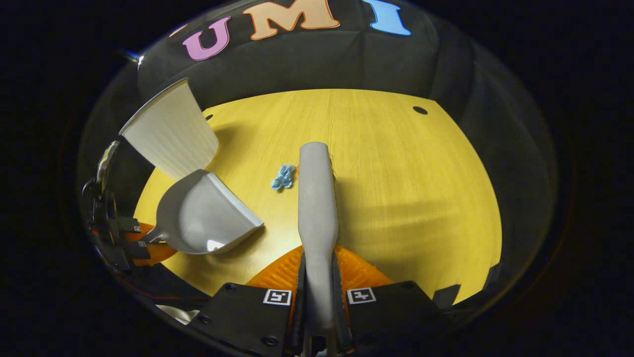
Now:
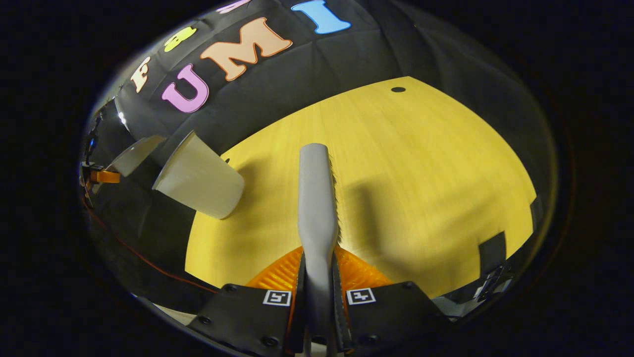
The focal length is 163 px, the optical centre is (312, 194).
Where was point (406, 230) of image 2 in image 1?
hidden
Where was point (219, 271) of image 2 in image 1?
hidden
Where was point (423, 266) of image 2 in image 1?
hidden
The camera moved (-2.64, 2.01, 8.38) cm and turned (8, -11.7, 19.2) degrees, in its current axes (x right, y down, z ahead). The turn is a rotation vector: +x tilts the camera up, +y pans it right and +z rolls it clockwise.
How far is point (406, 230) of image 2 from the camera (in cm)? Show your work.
Same point in image 1: hidden, so can't triangulate
Depth ≈ 21.4 cm
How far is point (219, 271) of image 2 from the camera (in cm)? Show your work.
Same point in image 1: hidden, so can't triangulate
Depth ≈ 32.8 cm
